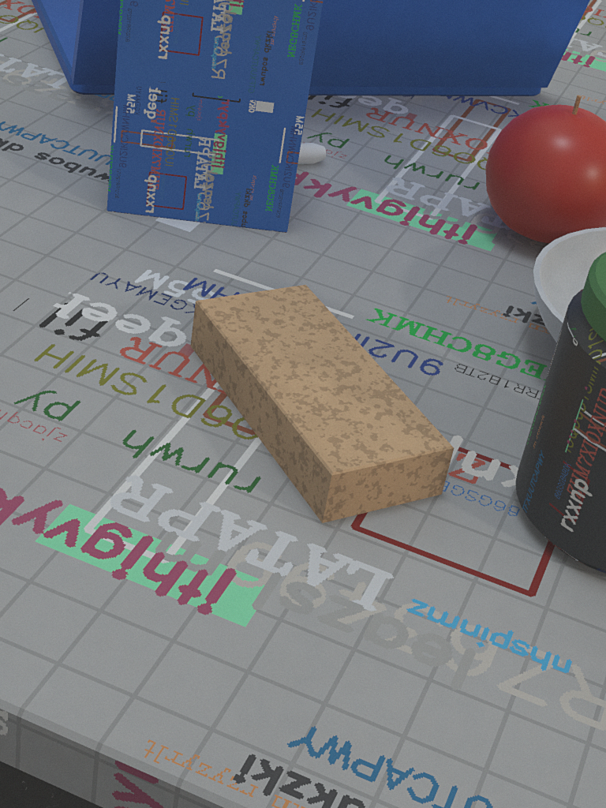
- Say the depth of the box at (319,402). I need it in mm. Roughly is fine. Format: JSON
- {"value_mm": 542}
- distance from camera to the point at (539,268)? I need it in mm. Roughly is fine. Format: JSON
- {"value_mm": 637}
- How far is the point at (102,135) from me, looking through this camera? I need it in mm. Roughly is fine. Format: JSON
- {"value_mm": 775}
- From where this photo was taken, how far away is the point at (138,188)? I need it in mm. Roughly is fine. Format: JSON
- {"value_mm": 693}
